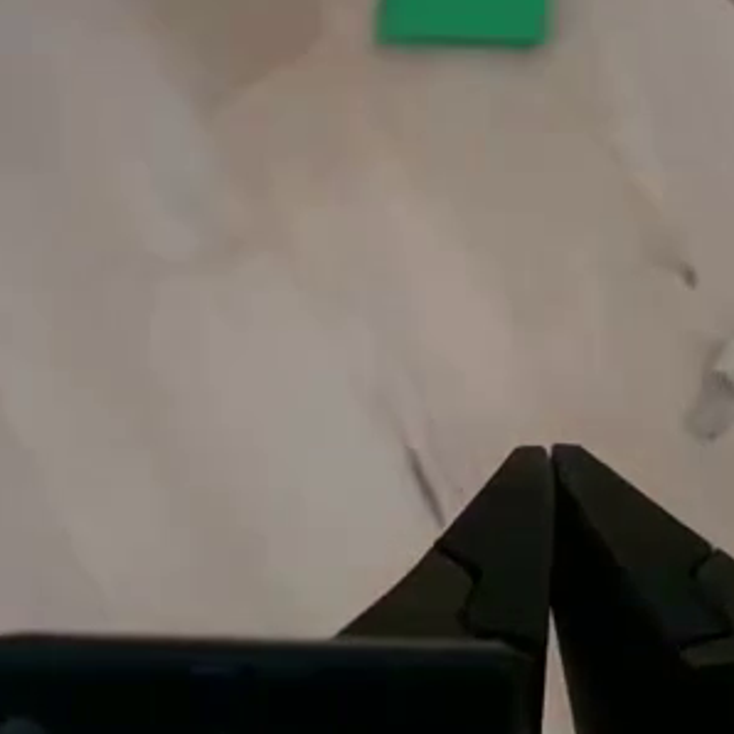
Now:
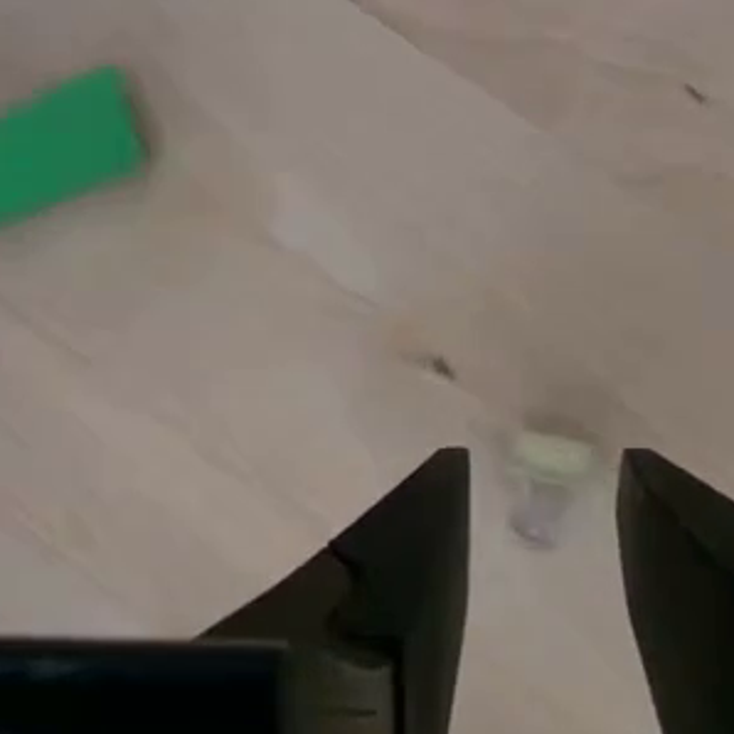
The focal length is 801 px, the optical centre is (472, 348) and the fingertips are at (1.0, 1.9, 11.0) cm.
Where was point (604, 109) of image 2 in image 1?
out of view
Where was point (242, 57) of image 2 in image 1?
[639, 9]
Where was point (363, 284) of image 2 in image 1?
[654, 193]
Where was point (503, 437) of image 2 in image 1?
[716, 344]
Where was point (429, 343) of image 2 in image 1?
[685, 254]
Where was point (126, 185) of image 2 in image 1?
[511, 53]
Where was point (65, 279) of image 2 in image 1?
[431, 97]
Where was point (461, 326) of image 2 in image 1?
[715, 251]
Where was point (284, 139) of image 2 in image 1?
[644, 72]
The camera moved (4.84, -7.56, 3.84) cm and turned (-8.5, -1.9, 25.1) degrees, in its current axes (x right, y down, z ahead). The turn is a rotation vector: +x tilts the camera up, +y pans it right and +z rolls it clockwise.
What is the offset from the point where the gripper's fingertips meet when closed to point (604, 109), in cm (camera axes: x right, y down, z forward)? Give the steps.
Same point in image 1: out of view, so can't triangulate
Depth by eye ~ 14.8 cm
Right of the camera = (x - centre x) * depth / focal length = (604 - 472) * 14.8 / 801 = 2.4 cm
Down from the camera = (y - centre y) * depth / focal length = (109 - 348) * 14.8 / 801 = -4.4 cm
From the fingertips = (right, down, depth) - fingertips = (2.4, -4.4, 14.8) - (1.0, 1.9, 11.0) = (1.4, -6.3, 3.8) cm
Would the fingertips close on that exact spot? no
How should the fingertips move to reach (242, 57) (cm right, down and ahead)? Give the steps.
Same point in image 1: (639, 9)
Lens distortion: small
Without the rotation = (639, 9) rotated by (8.5, 1.9, -25.1) degrees = (480, -190)
Shift in y = -190 - 57 = -247 px
Pixels from centre = -190 - 348 = -538 px
Depth = (focal length * move down - pixels from centre * move ahead) / shift = (801 * (-7.56) - (-538) * 3.84) / (-247) = (-6055.56 - (-2065.92)) / (-247) = -3989.64 / (-247) = 16.2 cm
Right of the camera = (x - centre x) * depth / focal length = (242 - 472) * 16.2 / 801 = -4.7 cm
Down from the camera = (y - centre y) * depth / focal length = (57 - 348) * 16.2 / 801 = -5.9 cm
From the fingertips = (right, down, depth) - fingertips = (-4.7, -5.9, 16.2) - (1.0, 1.9, 11.0) = (-5.7, -7.8, 5.2) cm
Would the fingertips close on that exact spot? no
